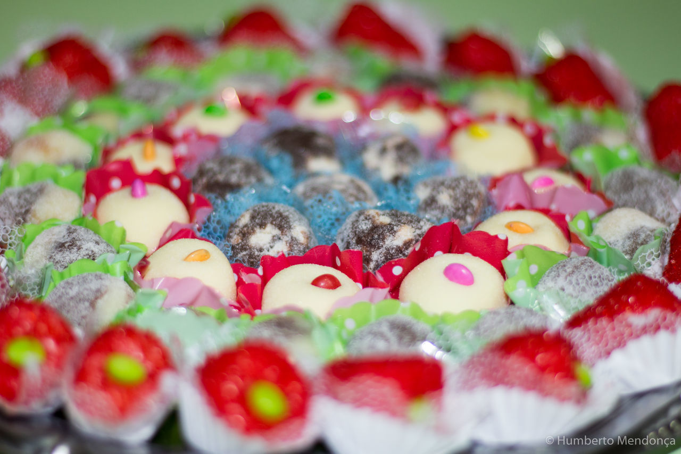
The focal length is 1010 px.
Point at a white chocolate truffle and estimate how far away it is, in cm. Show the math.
Pixel: (454, 285)
Opposite edges: (403, 283), (503, 285)
Span in the image = √((503 − 403)² + (285 − 283)²) = 100 px
Real span ≈ 3.2 cm
Depth = focal length × real span ÷ span in the image = 1010 × 3.2 ÷ 100 = 32.3 cm
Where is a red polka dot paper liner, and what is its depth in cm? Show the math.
Pixel: (312, 257)
Opposite edges: (237, 284), (376, 276)
Span in the image = √((376 − 237)² + (284 − 276)²) = 139 px
Real span ≈ 4.7 cm
Depth = focal length × real span ÷ span in the image = 1010 × 4.7 ÷ 139 = 34.2 cm
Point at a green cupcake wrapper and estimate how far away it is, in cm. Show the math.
Pixel: (387, 308)
Opposite edges: (326, 321), (479, 313)
Span in the image = √((479 − 326)² + (321 − 313)²) = 153 px
Real span ≈ 4.7 cm
Depth = focal length × real span ÷ span in the image = 1010 × 4.7 ÷ 153 = 31.0 cm
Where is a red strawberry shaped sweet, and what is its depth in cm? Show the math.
Pixel: (529, 366)
Opposite edges: (465, 363), (585, 369)
Span in the image = √((585 − 465)² + (369 − 363)²) = 120 px
Real span ≈ 3.2 cm
Depth = focal length × real span ÷ span in the image = 1010 × 3.2 ÷ 120 = 26.9 cm
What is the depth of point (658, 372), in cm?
28.4
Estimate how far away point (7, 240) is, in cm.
34.3
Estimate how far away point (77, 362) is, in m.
0.269
